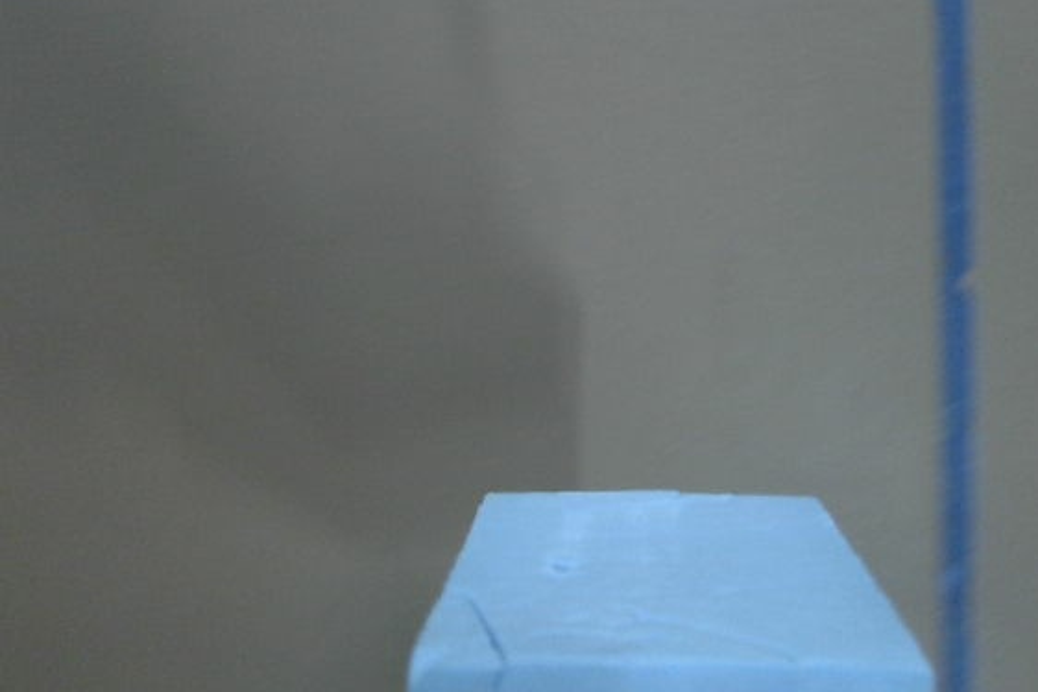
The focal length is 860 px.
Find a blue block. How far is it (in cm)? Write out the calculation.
Pixel: (580, 591)
Edge pixels: (444, 591), (880, 591)
Size in the image = 880 − 444 = 436 px
Real size ≈ 5.8 cm
Distance = focal length × real size ÷ size in the image = 860 × 5.8 ÷ 436 = 11.4 cm
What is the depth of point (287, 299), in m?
0.214
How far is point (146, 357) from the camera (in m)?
0.211
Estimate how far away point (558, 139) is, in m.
0.217
